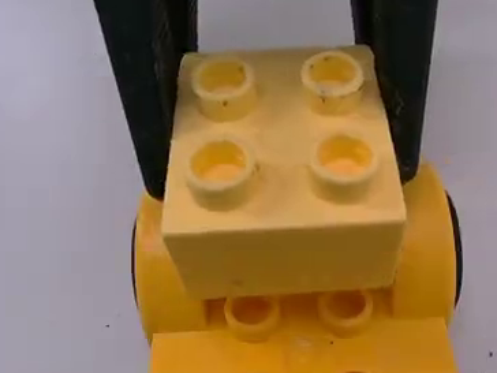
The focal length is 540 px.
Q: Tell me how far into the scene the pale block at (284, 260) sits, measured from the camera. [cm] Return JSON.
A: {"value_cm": 7.5}
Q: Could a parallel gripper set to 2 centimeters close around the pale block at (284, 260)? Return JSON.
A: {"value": false}
